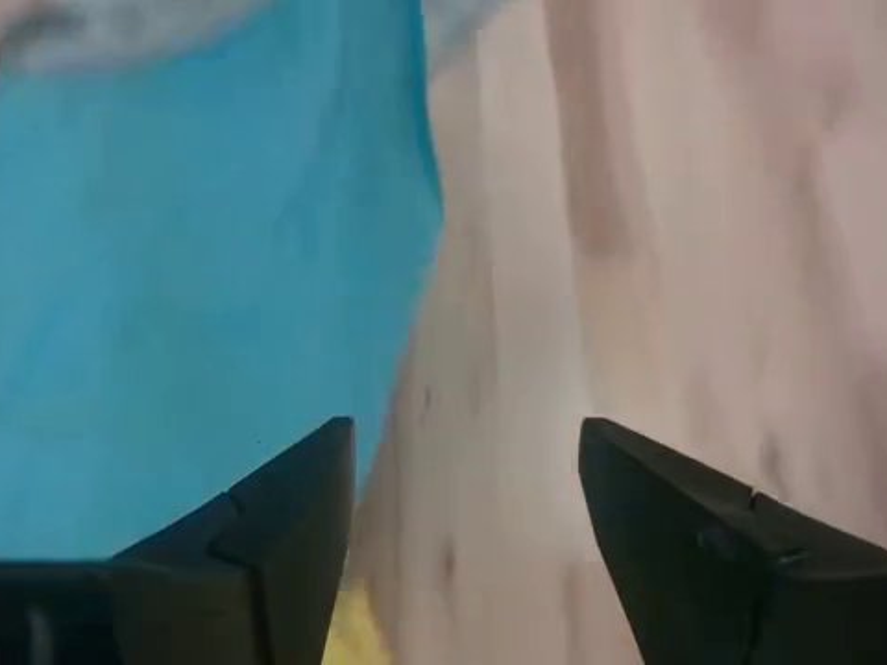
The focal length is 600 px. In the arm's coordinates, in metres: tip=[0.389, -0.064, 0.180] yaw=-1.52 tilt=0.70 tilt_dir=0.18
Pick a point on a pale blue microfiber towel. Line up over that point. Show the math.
Pale blue microfiber towel: at (159, 314)
Spot straight below the gripper: (476, 504)
Gap right in the image ≈ -0.173 m
Gap up in the image ≈ 0.104 m
Image right, in the arm's axes = (cos(yaw), sin(yaw)) = (cos(-1.52), sin(-1.52)) = (0.051, -0.999)
Image up, in the arm's axes = (-sin(yaw), cos(yaw)) = (0.999, 0.051)
Move = gap right × image right + gap up × image up = -0.173 × (0.051, -0.999) + 0.104 × (0.999, 0.051) = (0.095, 0.178) m
Target = tip + move = (0.389, -0.064) + (0.095, 0.178) = (0.484, 0.114) m
Distance to move = √(0.095² + 0.178²) = 0.202 m
Lined up before moving (within 0.02 m)? 0.202 ≥ 0.02, so no
